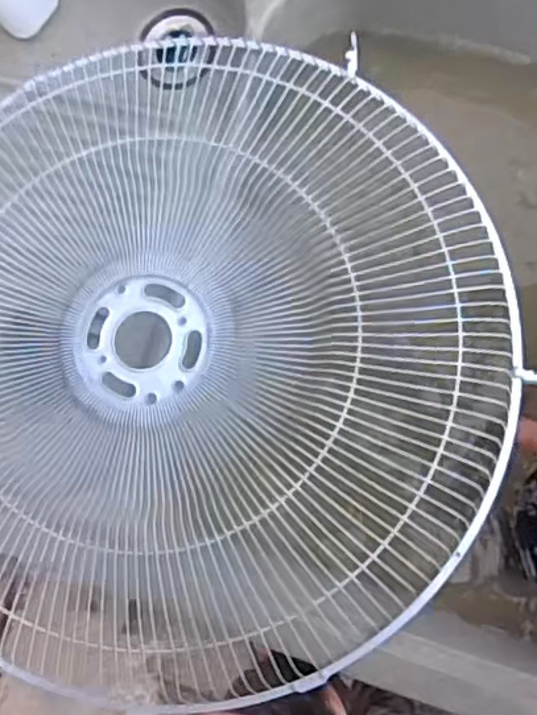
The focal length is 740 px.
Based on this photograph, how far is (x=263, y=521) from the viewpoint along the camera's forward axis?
45.2 centimetres

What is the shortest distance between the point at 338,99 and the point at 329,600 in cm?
33.1

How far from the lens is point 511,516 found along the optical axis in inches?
22.90

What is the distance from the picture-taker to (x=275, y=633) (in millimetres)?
451

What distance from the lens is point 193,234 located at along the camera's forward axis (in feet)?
1.66

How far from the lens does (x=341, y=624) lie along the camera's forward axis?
452 millimetres

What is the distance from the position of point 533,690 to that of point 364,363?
236 millimetres

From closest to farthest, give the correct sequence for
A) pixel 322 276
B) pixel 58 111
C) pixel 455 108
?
pixel 322 276 < pixel 58 111 < pixel 455 108

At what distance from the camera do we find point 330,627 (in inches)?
17.63

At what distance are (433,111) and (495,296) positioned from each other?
0.612 ft

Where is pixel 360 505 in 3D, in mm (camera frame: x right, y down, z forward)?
(55, 93, 460)

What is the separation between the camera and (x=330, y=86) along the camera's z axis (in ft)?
1.75

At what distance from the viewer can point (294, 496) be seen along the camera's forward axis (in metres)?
0.45

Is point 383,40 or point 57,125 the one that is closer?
point 57,125

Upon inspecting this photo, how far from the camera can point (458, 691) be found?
1.576ft

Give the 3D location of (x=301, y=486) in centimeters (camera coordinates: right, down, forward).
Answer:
(1.9, 8.0, 45.6)

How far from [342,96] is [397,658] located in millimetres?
378

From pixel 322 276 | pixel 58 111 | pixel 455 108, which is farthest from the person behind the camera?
pixel 455 108

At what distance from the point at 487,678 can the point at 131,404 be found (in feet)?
0.96

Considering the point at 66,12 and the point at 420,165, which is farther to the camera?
the point at 66,12

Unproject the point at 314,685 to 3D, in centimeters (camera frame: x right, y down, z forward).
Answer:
(2.9, 21.5, 47.6)

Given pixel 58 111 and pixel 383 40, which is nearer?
pixel 58 111

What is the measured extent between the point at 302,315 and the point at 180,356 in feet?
0.27
